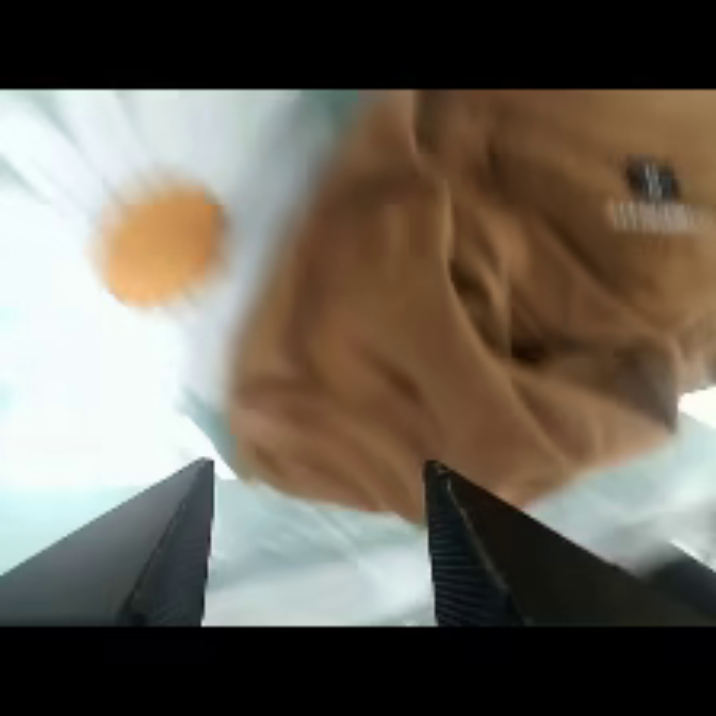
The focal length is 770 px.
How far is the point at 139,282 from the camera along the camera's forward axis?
205 mm

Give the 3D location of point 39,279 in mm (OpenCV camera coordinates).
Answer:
(-71, -22, 186)

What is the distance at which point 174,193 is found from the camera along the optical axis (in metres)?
0.201

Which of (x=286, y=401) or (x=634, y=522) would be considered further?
(x=634, y=522)

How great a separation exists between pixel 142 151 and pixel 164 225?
0.020 metres

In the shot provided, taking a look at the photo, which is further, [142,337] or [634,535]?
[634,535]

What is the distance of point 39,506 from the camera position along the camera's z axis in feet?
0.701

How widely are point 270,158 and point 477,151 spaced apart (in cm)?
7.8

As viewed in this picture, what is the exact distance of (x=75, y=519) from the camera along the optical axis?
0.226m

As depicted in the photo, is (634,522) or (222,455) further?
(634,522)

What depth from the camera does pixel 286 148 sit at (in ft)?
0.720

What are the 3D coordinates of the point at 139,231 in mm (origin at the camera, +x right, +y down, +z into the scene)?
(-50, -36, 199)

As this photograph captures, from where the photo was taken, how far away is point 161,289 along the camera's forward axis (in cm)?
21.1

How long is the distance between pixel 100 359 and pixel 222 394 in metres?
0.047

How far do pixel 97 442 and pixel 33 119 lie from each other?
0.295ft

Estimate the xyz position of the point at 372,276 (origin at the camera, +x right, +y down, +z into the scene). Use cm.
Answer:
(1.3, -3.0, 24.9)

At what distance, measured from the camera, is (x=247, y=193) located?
0.711ft

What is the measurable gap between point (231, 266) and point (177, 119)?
0.045 metres

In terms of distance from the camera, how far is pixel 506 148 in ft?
0.857

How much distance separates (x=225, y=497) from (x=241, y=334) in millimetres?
72

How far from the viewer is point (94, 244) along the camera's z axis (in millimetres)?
192
